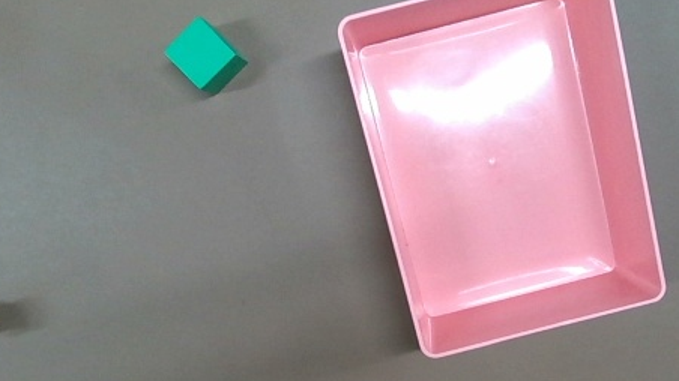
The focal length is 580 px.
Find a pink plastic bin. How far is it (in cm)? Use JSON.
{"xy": [491, 89], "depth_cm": 60.7}
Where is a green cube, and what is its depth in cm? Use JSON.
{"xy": [208, 59], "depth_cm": 55.2}
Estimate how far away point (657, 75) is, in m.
0.61
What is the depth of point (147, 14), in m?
0.58
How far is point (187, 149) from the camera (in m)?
0.61
